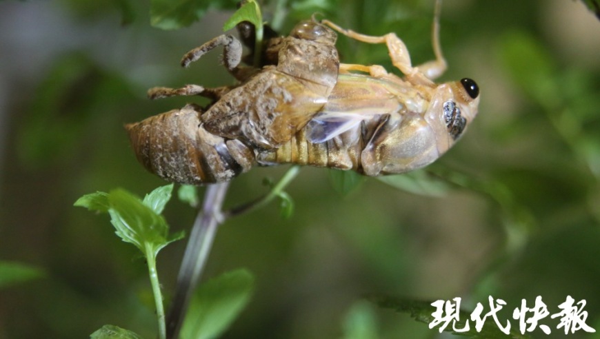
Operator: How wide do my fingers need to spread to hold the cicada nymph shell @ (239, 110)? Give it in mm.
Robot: 18
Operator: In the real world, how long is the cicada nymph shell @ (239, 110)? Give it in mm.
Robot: 33
